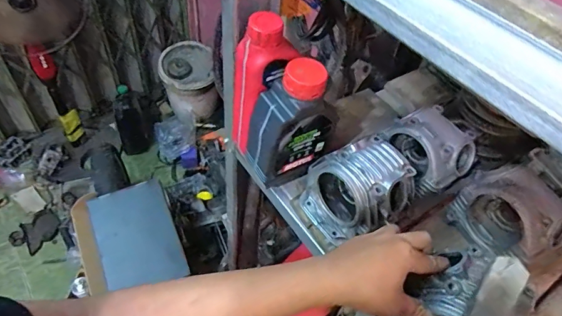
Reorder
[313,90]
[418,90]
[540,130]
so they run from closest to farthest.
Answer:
[540,130]
[313,90]
[418,90]

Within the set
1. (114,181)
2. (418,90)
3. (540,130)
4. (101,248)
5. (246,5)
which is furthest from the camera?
(114,181)

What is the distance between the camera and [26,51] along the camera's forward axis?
1.409 metres

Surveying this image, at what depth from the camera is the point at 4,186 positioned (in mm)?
1691

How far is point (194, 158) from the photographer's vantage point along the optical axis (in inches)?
73.12

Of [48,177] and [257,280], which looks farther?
[48,177]

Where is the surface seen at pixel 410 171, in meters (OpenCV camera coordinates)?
(0.173, 0.018, 0.536)

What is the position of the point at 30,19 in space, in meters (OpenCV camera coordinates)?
(-0.890, -0.495, 1.404)

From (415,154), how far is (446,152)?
0.051 m

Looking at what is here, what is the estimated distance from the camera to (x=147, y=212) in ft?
4.000

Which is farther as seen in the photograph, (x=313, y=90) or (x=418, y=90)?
(x=418, y=90)

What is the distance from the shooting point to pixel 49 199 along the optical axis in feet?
5.653

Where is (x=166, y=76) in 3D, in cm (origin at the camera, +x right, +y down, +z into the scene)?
(-53.4, -37.9, 184.1)

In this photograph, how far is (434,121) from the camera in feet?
1.976

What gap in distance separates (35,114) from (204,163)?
945 millimetres

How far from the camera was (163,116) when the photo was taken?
215.0cm

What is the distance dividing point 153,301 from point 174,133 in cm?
160.4

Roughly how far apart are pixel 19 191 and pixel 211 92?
94.2 centimetres

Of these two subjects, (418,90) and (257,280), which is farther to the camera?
(418,90)

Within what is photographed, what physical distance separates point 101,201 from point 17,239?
2.183 ft

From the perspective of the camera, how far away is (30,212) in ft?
5.415

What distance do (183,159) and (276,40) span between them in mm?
1471

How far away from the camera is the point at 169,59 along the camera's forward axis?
1872mm
